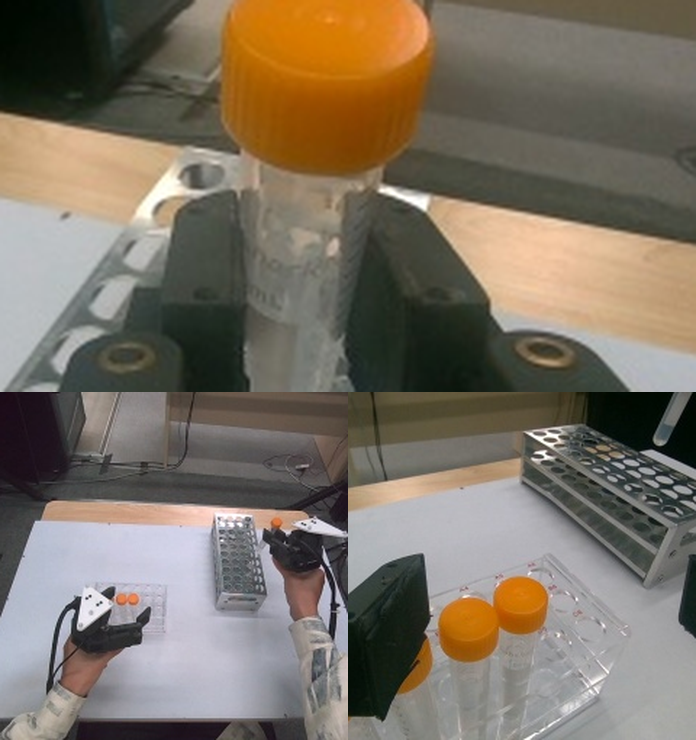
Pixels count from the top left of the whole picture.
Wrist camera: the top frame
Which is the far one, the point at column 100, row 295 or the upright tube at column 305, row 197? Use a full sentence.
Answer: Of the point at column 100, row 295 and the upright tube at column 305, row 197, the one sitting further away is the point at column 100, row 295.
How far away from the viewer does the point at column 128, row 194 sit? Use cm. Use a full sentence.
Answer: From where the picture was taken, the point at column 128, row 194 is about 40 centimeters away.
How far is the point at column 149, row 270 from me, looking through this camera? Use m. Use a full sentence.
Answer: In this image, the depth of the point at column 149, row 270 is roughly 0.22 meters.
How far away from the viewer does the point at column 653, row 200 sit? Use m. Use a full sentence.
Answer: Seen from the camera, the point at column 653, row 200 lies at a depth of 1.55 meters.
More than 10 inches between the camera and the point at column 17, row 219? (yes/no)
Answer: yes
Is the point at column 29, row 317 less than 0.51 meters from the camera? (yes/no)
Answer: yes
